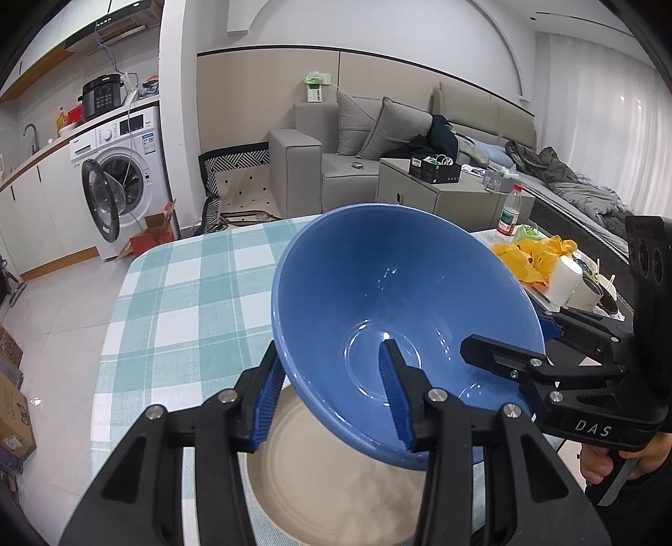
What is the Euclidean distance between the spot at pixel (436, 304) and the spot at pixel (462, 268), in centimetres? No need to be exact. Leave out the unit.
3
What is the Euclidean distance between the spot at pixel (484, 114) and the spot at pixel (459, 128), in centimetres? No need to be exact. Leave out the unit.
48
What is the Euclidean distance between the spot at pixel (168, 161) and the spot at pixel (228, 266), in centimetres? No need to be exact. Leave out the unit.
112
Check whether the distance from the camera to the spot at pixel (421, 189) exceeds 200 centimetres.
No
